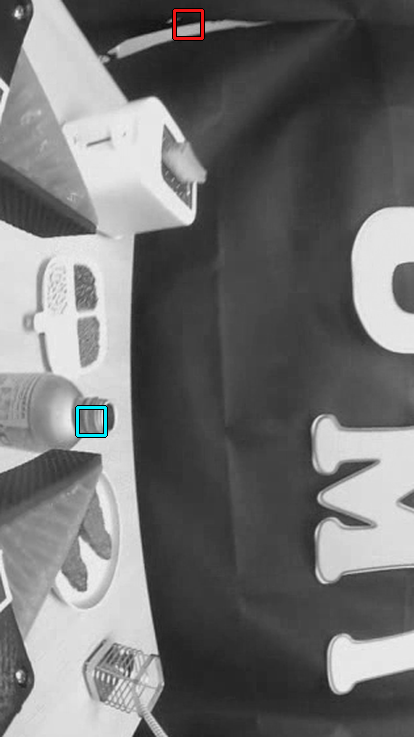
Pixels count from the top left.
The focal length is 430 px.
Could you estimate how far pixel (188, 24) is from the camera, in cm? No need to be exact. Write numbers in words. seventy centimetres
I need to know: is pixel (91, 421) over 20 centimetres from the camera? yes
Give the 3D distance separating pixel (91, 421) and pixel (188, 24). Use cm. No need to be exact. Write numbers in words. eighty-six centimetres
